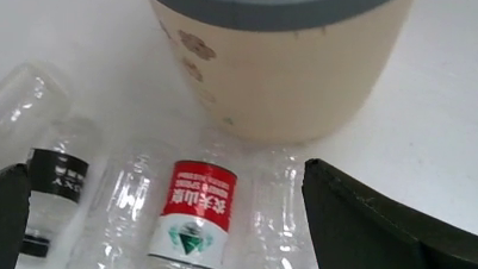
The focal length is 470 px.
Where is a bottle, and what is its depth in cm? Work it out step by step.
Position in the image: (188, 239)
Endpoints: (150, 255), (221, 268)
Size in the image = √((221 − 150)² + (268 − 255)²) = 72 px
Physical size ≈ 6.2 cm
Depth = focal length × physical size ÷ size in the image = 470 × 6.2 ÷ 72 = 40.5 cm
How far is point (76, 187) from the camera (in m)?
0.467
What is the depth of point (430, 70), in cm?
49.0
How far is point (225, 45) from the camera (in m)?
0.315
